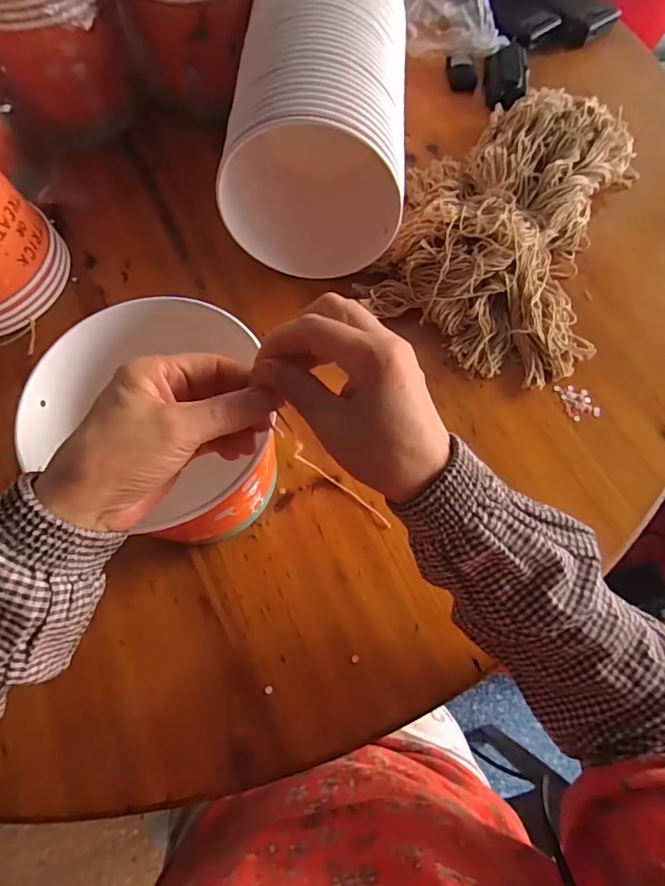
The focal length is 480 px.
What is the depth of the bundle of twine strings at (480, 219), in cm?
49.6
